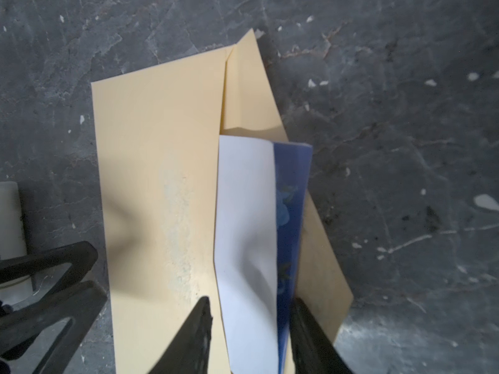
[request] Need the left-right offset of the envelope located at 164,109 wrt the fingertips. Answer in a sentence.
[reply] The off-center distance of the envelope located at 164,109 from the gripper centerline is 5.1 centimeters to the left.
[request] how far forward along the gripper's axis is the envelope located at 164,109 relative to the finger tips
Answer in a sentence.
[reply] Only counting the approach direction, the envelope located at 164,109 is forward of the fingertip plane by 7.4 centimeters.
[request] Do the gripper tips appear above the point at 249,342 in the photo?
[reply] Yes.
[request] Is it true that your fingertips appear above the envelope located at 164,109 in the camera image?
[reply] No.
